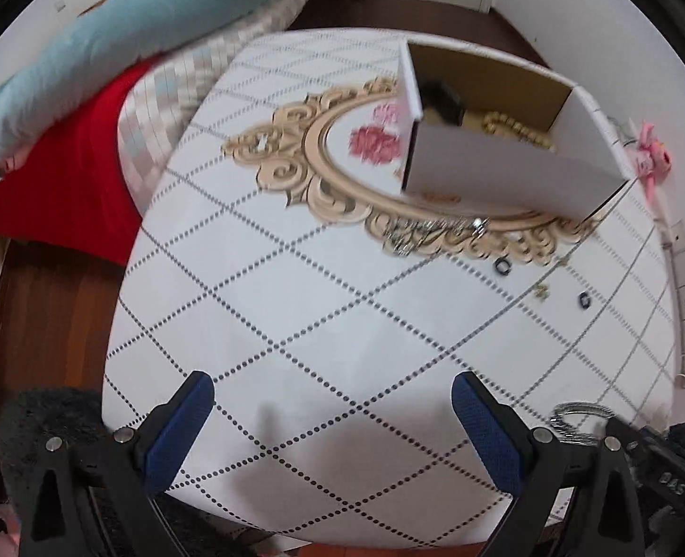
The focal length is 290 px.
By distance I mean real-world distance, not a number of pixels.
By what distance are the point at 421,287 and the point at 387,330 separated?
3.5cm

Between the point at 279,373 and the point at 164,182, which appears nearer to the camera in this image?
the point at 279,373

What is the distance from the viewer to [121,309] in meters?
0.183

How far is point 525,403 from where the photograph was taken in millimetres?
152

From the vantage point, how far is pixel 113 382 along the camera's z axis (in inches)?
6.46

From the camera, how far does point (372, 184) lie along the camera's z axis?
20.9cm

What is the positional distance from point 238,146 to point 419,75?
17.4cm

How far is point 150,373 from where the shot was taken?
168mm

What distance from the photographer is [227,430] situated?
15.6 cm

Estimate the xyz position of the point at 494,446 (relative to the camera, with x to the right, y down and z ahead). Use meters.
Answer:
(0.048, 0.051, 0.070)

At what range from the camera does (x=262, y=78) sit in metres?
0.268

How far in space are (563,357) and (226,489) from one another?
0.818 ft

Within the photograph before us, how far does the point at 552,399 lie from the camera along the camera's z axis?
0.151m

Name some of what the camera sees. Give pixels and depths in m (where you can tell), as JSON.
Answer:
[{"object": "white cardboard box", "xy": [508, 175], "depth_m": 0.166}, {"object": "blue duvet", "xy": [107, 38]}, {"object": "black band", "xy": [442, 102]}, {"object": "thin silver chain", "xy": [426, 226]}, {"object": "beaded bracelet", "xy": [517, 130]}, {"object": "patterned table", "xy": [328, 326], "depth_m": 0.176}]

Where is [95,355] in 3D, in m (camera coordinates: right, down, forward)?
(-0.736, 0.223, 0.609)

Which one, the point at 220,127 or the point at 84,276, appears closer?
the point at 220,127

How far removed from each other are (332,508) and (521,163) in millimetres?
248

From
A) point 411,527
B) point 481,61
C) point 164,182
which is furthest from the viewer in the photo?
point 164,182
